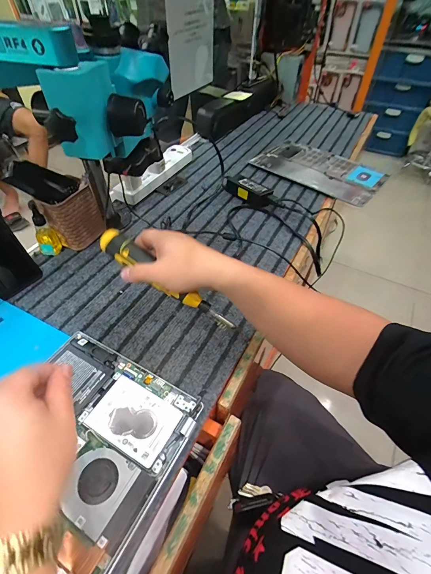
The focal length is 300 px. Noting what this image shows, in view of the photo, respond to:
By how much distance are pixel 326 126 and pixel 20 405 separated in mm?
1034

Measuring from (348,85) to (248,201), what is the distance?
37.91 inches

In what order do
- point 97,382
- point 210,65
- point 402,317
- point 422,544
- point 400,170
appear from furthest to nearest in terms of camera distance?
point 400,170
point 402,317
point 210,65
point 97,382
point 422,544

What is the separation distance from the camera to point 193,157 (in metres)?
0.85

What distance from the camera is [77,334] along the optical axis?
436 millimetres

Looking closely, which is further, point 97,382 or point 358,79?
point 358,79

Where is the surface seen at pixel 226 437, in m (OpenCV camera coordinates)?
(0.014, 0.186, 0.366)

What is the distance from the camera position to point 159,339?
0.45 metres

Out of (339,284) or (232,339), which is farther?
(339,284)

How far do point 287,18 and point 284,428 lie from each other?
3.717ft

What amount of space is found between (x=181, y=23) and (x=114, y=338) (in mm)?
723

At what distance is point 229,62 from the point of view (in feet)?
4.80

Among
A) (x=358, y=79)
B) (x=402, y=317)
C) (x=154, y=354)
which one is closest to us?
(x=154, y=354)

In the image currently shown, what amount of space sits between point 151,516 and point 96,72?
20.25 inches

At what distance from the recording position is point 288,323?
369 millimetres

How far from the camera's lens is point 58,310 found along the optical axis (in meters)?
0.48

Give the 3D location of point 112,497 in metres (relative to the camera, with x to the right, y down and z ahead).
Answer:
(-0.107, 0.219, 0.309)

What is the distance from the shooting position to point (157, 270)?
14.66 inches

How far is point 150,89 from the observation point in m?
0.48

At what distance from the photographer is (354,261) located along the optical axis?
1875 mm

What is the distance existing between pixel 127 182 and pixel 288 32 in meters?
0.76

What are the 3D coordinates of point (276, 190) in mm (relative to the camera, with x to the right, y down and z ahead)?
(149, -237, 732)

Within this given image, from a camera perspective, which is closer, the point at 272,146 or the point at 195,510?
the point at 195,510
